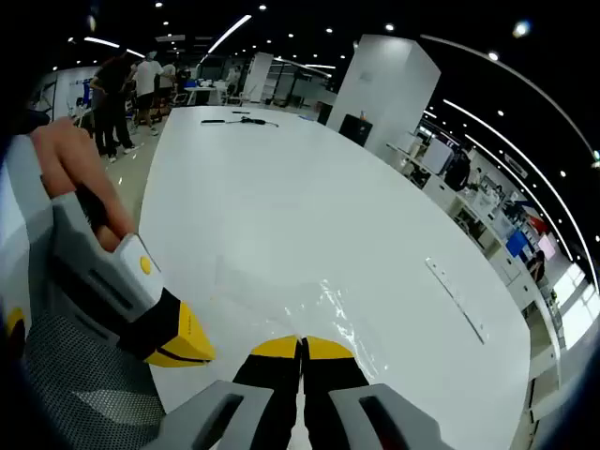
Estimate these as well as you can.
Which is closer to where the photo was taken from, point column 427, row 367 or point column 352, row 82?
point column 427, row 367
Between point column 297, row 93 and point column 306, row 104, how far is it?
1.3 ft
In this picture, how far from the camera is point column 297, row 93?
13.7 ft
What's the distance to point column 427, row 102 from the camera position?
5.9 ft
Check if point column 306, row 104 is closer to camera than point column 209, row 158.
nope
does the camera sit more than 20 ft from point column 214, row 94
nope
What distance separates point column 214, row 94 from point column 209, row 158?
15.4 ft
